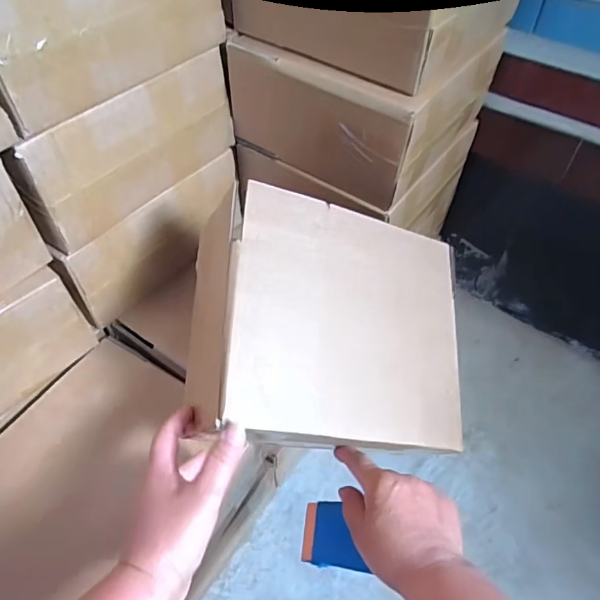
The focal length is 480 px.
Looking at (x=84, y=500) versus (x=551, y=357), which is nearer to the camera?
(x=84, y=500)

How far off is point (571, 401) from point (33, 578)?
819 mm

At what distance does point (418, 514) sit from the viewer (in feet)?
1.247

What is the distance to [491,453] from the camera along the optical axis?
762mm

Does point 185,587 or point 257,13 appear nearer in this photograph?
point 185,587

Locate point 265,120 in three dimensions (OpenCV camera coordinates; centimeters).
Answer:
(-4.2, -21.9, 58.5)

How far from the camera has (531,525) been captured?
2.287ft

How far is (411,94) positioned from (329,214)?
0.472 ft

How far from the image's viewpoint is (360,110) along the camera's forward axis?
0.496m

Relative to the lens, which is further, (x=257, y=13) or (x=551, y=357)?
(x=551, y=357)

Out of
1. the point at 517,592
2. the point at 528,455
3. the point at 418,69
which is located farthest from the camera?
the point at 528,455

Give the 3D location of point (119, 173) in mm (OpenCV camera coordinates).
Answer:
(-190, -133, 506)

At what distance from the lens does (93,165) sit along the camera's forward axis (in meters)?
0.475

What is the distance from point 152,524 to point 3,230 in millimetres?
293

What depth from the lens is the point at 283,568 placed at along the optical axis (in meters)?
0.657

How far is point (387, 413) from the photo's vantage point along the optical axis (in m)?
0.462

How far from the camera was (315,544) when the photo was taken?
487 millimetres

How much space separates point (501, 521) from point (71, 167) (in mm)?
726

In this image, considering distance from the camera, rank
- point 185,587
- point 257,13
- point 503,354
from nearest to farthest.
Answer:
point 185,587 → point 257,13 → point 503,354

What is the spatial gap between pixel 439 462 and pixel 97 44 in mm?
712

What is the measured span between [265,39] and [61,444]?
0.495 m

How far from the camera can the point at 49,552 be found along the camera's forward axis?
0.460 meters

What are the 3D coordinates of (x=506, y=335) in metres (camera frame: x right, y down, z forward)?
(0.385, 0.065, 0.895)
